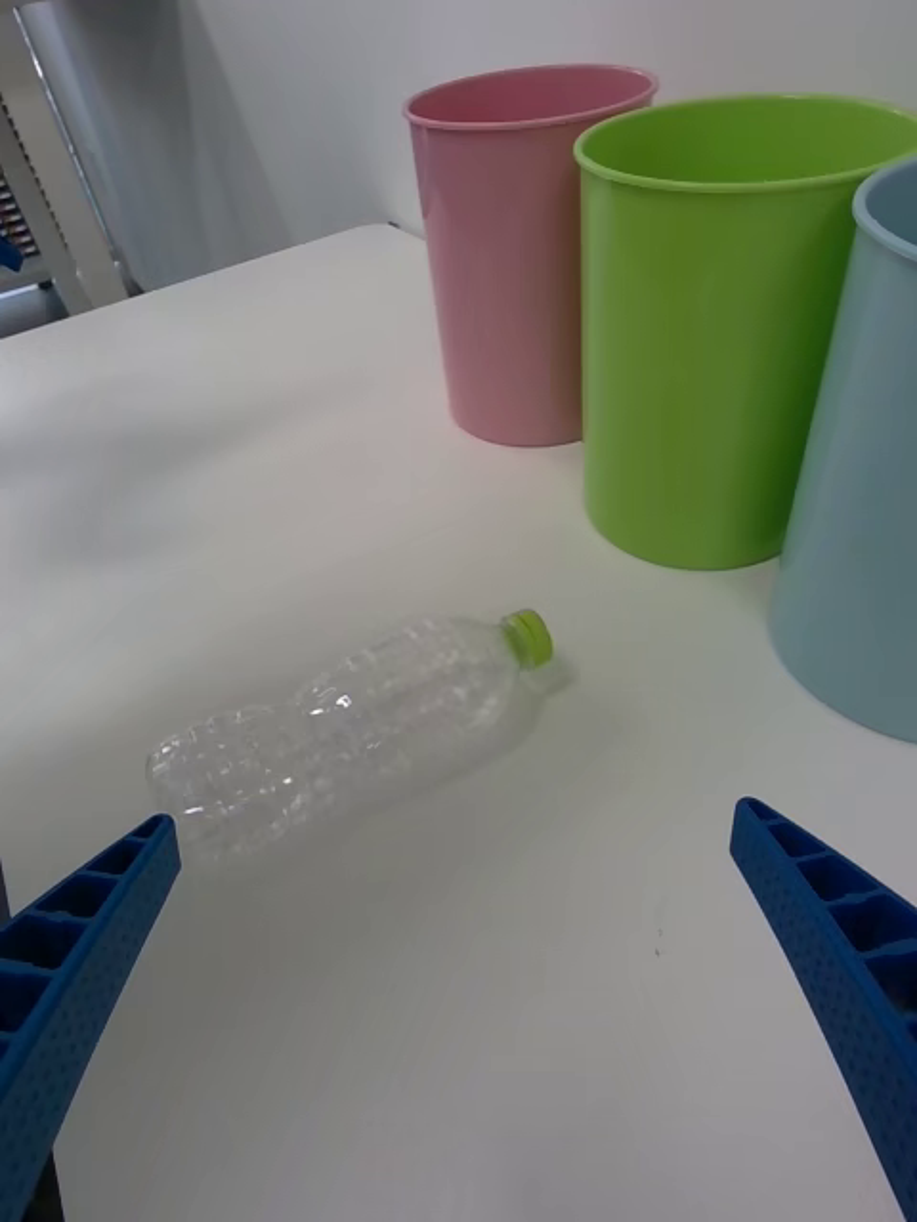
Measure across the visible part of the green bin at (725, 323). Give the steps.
Actual size ≈ 26.5 cm
Edge pixels: (746, 98), (746, 566)
Size in the image = 566 - 98 = 468 px
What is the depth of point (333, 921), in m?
0.336
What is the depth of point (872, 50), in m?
0.444
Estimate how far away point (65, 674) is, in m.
0.461
